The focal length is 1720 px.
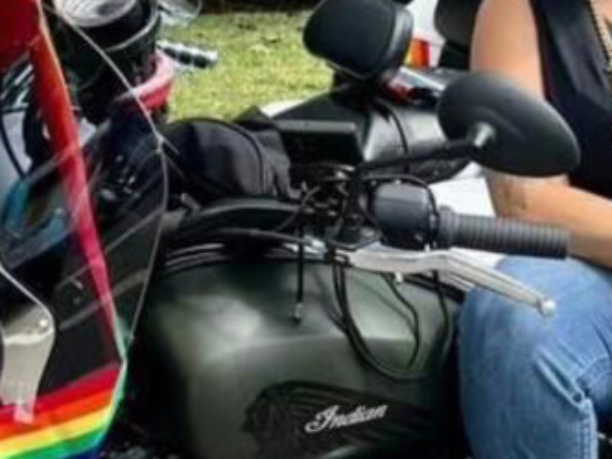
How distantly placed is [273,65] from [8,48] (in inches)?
263

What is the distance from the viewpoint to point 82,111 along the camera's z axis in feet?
6.66

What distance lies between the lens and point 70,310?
78.2 inches

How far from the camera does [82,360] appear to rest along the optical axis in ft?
6.51

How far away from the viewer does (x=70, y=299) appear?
6.52ft

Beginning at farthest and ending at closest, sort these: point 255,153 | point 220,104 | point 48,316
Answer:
1. point 220,104
2. point 255,153
3. point 48,316

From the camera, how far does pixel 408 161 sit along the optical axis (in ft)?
6.83

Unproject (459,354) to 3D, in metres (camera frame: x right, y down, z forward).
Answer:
(0.21, 0.17, 2.29)

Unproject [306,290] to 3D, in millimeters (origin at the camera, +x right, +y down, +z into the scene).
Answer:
(1, 81, 2279)

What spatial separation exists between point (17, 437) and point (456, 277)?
63 centimetres

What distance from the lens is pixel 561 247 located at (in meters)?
2.04

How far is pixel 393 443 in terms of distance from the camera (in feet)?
7.68

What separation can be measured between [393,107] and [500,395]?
30.9 inches

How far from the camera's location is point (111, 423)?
6.84 feet

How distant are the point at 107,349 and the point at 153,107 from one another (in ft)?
1.74

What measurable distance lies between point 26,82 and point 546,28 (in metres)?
0.82

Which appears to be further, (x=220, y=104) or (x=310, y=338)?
(x=220, y=104)

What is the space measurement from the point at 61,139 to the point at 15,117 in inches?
3.1

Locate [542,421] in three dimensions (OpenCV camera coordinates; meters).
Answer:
(0.31, 0.25, 2.24)

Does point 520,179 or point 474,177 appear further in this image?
point 474,177

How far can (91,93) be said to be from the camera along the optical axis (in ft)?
6.71

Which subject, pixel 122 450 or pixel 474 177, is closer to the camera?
pixel 122 450

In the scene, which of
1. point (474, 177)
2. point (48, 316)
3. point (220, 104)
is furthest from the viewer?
point (220, 104)
